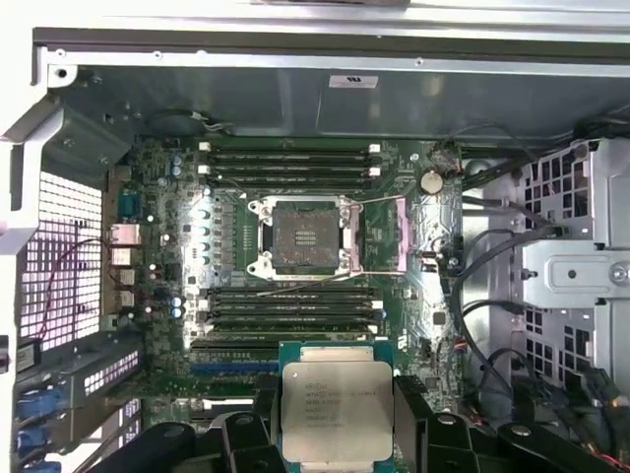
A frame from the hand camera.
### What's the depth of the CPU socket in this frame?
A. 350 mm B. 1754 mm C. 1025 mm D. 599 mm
A

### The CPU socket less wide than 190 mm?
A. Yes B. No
A

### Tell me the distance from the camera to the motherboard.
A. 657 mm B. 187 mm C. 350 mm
C

